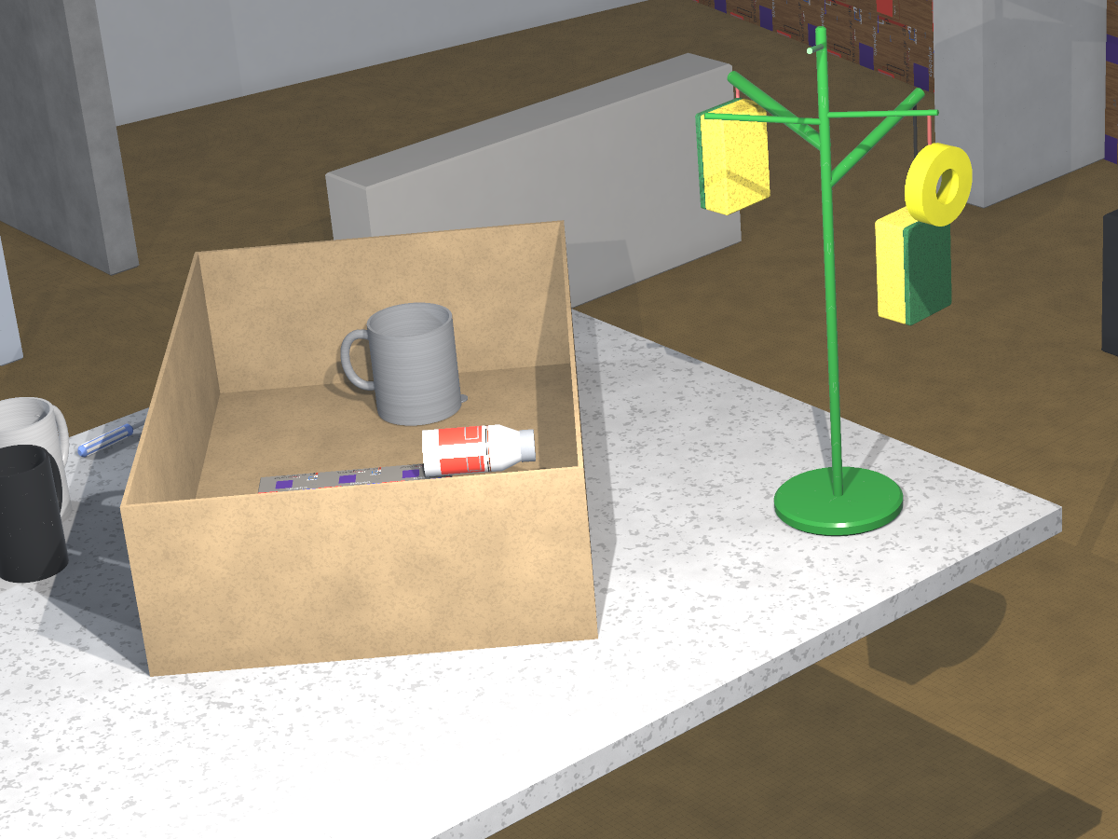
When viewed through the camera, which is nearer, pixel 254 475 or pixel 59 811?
pixel 59 811

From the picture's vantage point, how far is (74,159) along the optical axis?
4801mm

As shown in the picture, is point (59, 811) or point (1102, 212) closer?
point (59, 811)

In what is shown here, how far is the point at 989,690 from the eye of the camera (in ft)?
10.615

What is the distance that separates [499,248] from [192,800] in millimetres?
854

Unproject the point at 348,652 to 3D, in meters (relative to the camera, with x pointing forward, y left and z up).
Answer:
(2.182, 0.186, -0.206)

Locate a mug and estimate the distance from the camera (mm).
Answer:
[410, 363], 2572 mm

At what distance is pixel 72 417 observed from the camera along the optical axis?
4.261m

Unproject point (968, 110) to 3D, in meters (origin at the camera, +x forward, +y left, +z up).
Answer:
(4.737, -0.788, 0.595)

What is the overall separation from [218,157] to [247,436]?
2936 millimetres

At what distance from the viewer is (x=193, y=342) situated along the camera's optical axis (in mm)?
2566

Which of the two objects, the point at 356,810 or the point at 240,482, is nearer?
the point at 356,810

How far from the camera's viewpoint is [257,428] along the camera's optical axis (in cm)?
263.4

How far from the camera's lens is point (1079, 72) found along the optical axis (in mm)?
4856

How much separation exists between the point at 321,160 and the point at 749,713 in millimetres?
2470

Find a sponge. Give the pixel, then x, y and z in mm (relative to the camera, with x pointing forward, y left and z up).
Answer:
(912,268), at (2289, -329, 141)

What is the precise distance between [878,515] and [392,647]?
0.482 m

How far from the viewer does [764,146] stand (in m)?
2.333

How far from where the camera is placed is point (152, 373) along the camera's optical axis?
14.449ft
